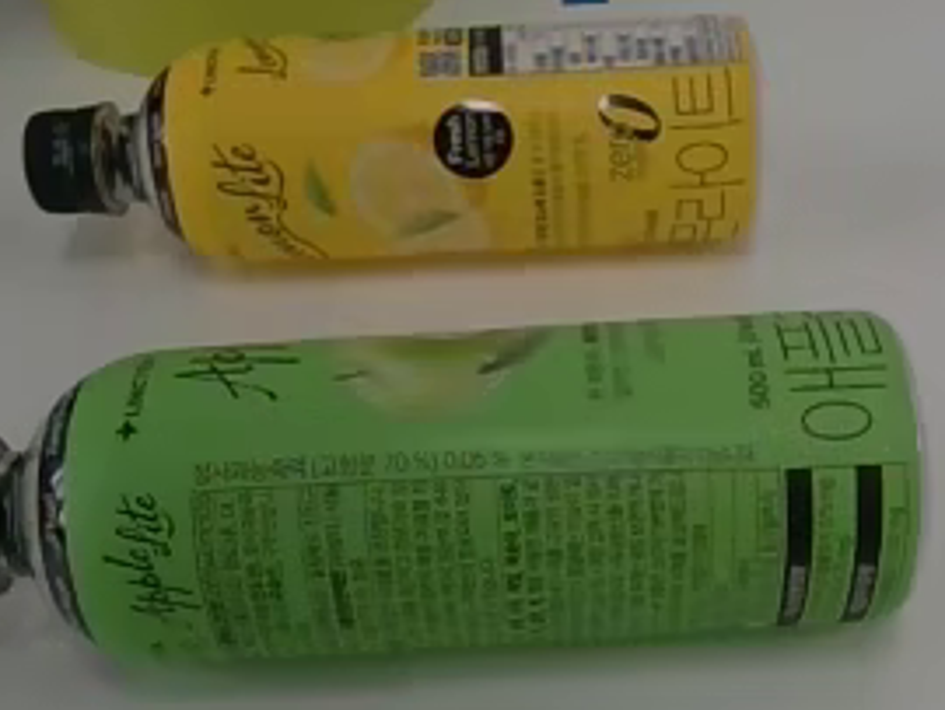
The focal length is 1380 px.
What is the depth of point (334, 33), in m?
0.519
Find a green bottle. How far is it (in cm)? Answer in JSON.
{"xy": [736, 473], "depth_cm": 24.9}
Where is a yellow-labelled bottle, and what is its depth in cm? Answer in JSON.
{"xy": [547, 131], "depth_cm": 36.6}
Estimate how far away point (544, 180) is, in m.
0.371
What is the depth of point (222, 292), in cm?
39.7
